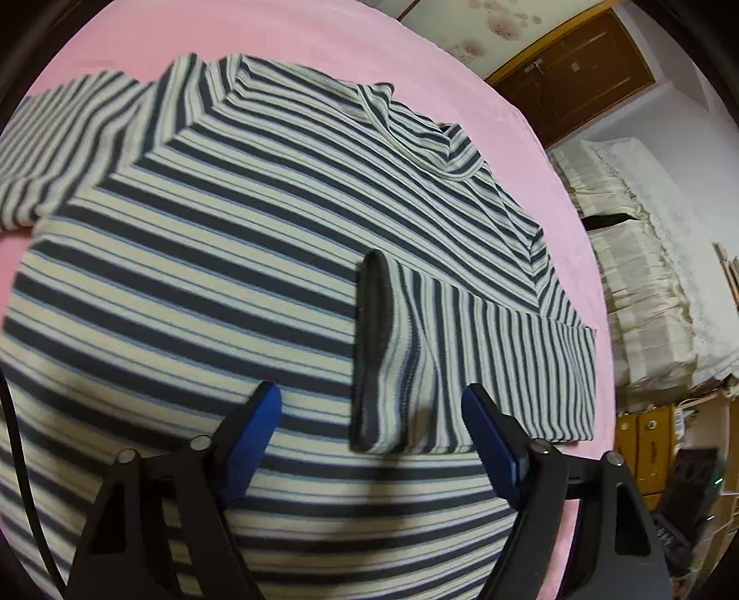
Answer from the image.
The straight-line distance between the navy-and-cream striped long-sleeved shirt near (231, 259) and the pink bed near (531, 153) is 837 millimetres.
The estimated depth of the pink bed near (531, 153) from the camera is 608 millimetres.
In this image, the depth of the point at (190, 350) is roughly 88 millimetres.
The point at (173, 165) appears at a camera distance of 97 millimetres.
